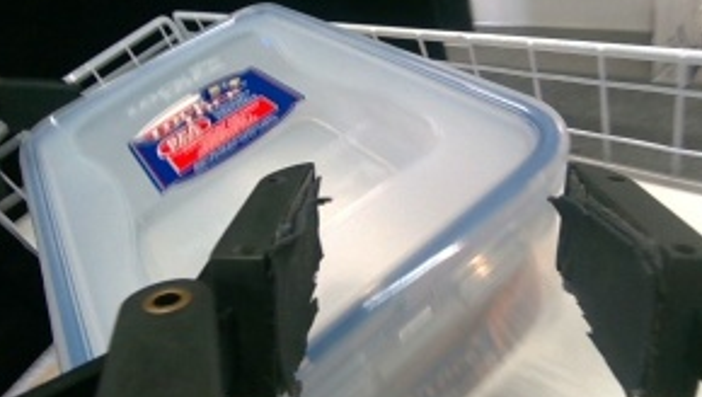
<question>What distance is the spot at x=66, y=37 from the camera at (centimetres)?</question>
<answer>114.1 cm</answer>
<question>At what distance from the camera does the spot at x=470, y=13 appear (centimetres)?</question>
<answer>186.4 cm</answer>
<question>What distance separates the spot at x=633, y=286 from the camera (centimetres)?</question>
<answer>7.6 cm</answer>
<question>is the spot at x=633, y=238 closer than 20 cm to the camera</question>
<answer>yes</answer>
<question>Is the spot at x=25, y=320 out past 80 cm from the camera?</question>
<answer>yes</answer>
